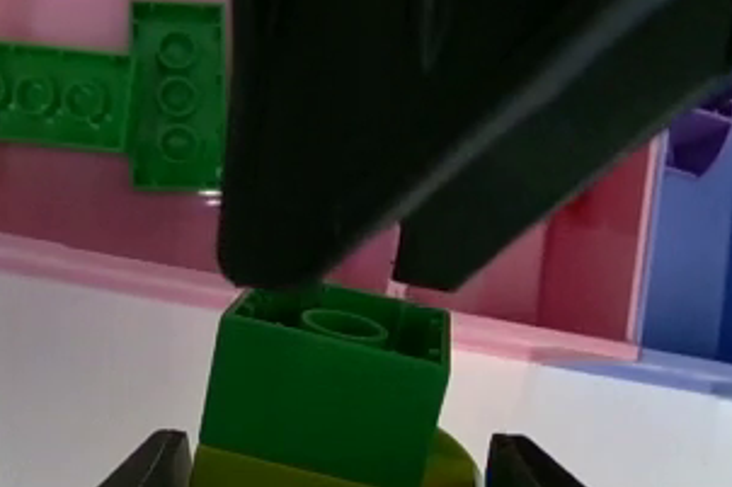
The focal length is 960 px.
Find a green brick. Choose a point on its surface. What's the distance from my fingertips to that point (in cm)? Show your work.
Where the fingertips would meet: pixel (341, 458), depth: about 14.9 cm
Green brick: pixel (328, 381), depth: about 12.8 cm
Ahead = object depth - fingertip depth = 12.8 - 14.9 = -2.1 cm
Right of the fingertips: about -0.1 cm
Down from the fingertips: about -1.3 cm
Distance = sqrt(ahead^2 + right^2 + down^2) = sqrt((-2.1)^2 + (-0.1)^2 + (-1.3)^2) = 2.5 cm
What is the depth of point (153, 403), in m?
0.320
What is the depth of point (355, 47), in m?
0.109
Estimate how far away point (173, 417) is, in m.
0.321
